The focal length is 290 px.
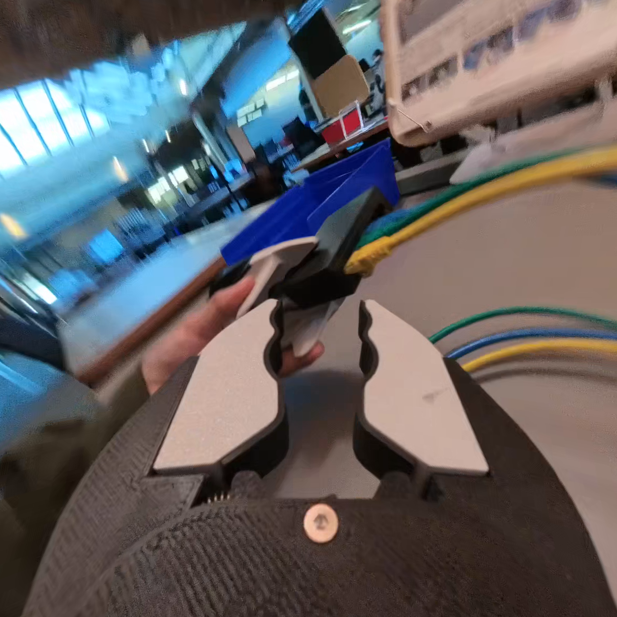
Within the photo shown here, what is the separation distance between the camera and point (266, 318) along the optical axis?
112mm

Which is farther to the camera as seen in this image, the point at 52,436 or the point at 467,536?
the point at 52,436

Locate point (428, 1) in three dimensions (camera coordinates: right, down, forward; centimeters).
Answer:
(15.9, -39.6, 38.7)

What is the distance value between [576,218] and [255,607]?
371 mm

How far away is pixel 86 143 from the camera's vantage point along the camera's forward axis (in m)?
5.143

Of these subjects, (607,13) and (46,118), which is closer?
(607,13)

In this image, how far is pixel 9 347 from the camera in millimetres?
913

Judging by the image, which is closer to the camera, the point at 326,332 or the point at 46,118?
the point at 326,332

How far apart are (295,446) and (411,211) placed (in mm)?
192

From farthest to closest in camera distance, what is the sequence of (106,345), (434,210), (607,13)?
(106,345)
(607,13)
(434,210)

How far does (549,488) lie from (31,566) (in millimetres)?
301

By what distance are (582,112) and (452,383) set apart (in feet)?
1.946

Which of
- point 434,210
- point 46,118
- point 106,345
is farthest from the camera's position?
point 46,118

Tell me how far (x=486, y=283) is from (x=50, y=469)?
374 mm

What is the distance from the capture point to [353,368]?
266mm

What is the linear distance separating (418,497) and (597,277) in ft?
0.811

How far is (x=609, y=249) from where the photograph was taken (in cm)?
22.1

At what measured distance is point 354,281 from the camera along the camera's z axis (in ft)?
0.554

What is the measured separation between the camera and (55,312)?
4252 millimetres

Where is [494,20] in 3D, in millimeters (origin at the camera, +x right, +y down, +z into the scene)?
(217, -329, 338)

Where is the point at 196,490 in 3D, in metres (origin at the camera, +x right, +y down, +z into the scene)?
(-0.022, 0.037, 0.058)

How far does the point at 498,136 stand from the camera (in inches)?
20.18

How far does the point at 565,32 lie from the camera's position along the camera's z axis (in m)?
0.295
